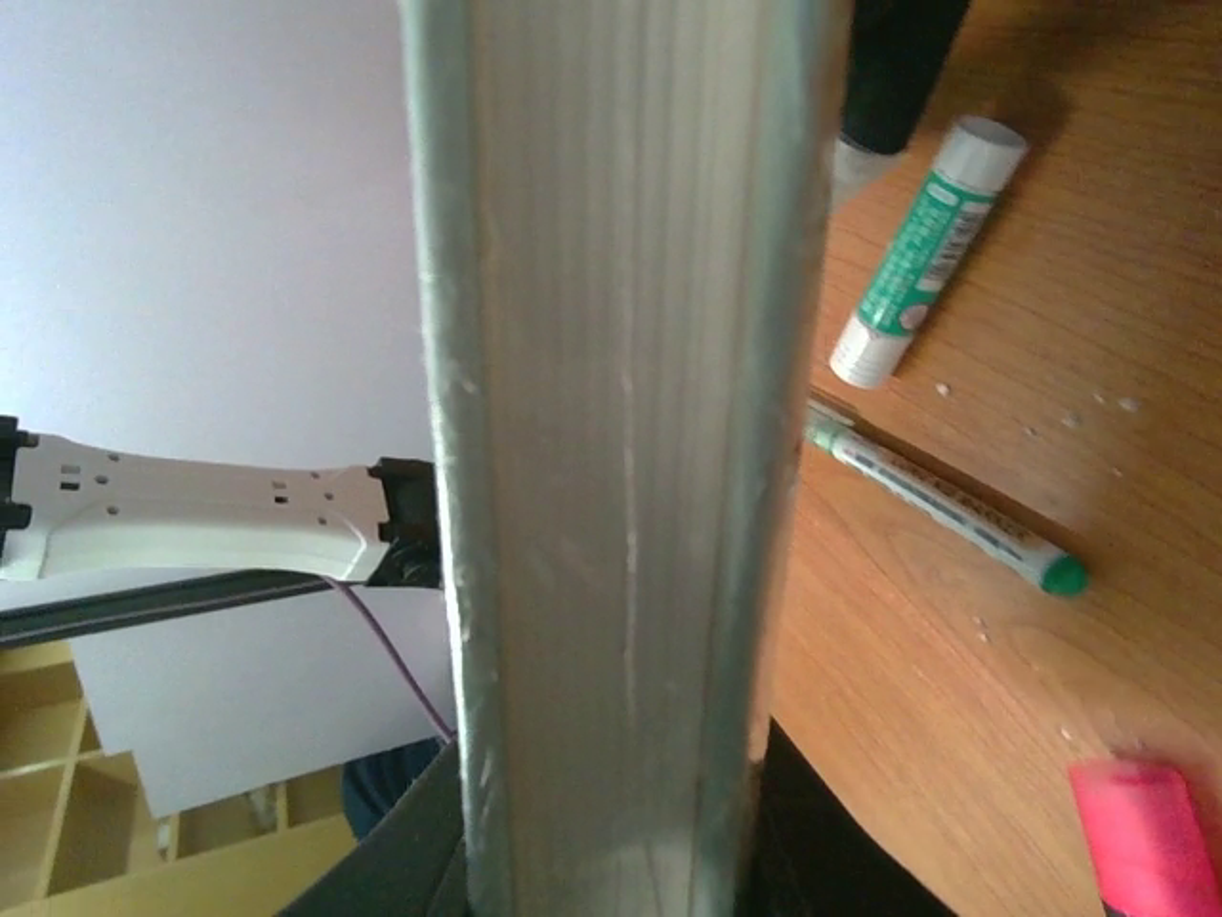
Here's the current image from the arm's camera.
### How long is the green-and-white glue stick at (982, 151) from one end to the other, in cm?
Somewhere around 8.3 cm.

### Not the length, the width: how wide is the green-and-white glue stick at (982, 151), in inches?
About 0.7 in.

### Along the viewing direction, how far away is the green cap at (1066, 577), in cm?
19.0 cm from the camera.

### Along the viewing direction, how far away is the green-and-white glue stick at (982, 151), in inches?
Close to 7.4 in.

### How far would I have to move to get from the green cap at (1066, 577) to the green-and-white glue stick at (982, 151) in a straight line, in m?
Around 0.111 m, point to point.

